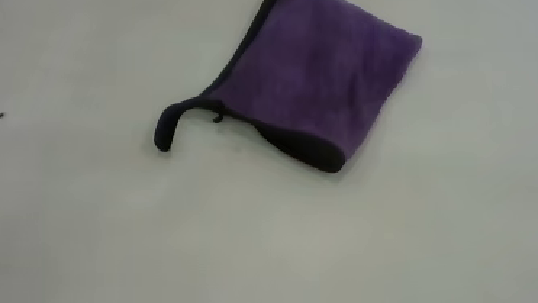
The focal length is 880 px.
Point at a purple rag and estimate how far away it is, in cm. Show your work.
Position in the image: (315, 67)
Edge pixels: (232, 58), (363, 138)
Size in pixels = √((363 − 232)² + (138 − 58)²) = 153 px
Real size ≈ 10.4 cm
Depth = focal length × real size / size in pixels = 880 × 10.4 / 153 = 59.8 cm
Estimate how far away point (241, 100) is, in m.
0.56
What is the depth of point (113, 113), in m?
0.56
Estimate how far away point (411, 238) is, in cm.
52.5
